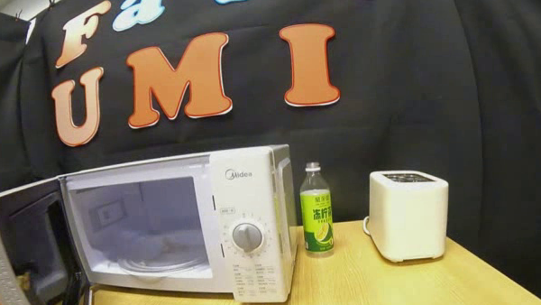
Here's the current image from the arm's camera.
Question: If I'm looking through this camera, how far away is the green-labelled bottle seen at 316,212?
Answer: 54.9 cm.

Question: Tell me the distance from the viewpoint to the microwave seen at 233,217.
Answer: 36.0 cm.

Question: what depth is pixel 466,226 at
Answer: 73.7 cm.

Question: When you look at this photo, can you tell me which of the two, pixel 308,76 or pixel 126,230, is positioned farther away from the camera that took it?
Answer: Pixel 308,76.

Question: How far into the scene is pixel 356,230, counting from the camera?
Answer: 67.9 cm.

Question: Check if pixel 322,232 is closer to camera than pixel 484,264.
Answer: No.

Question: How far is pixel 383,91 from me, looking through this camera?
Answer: 77.4 cm.

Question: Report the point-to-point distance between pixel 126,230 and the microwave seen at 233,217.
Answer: 40.7 cm.

